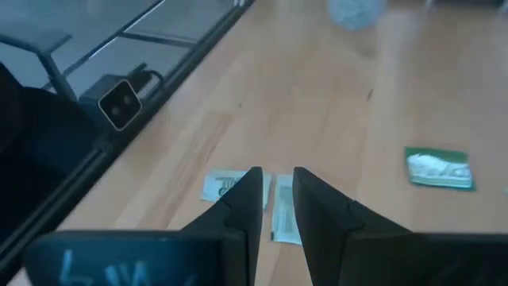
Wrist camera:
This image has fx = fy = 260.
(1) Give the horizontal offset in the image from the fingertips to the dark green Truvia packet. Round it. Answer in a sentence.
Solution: The off-center distance of the dark green Truvia packet from the gripper centerline is 0.16 meters right.
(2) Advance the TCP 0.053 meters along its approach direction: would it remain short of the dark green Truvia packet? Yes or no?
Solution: Yes.
